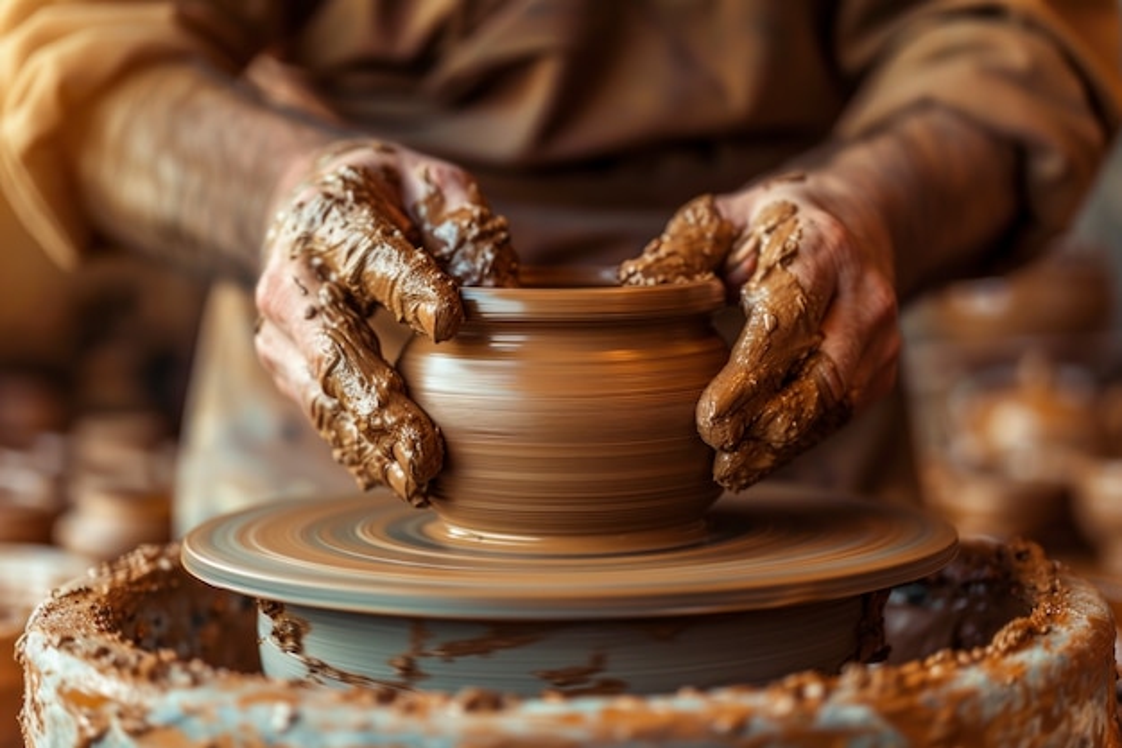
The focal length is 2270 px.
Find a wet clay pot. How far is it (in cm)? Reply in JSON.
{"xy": [572, 409], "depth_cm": 94.4}
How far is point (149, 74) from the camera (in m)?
1.35
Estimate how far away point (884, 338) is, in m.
1.07
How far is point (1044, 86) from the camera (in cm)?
134.0
